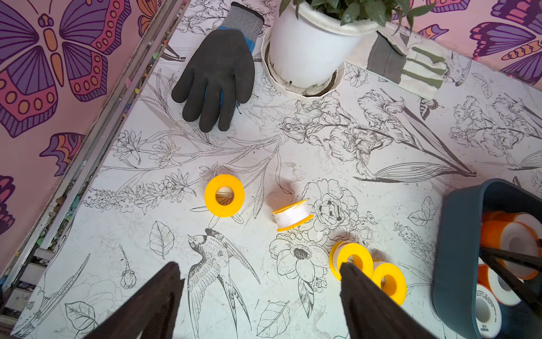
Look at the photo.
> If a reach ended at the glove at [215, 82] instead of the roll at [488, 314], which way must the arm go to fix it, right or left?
Right.
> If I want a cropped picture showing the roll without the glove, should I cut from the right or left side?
Left.
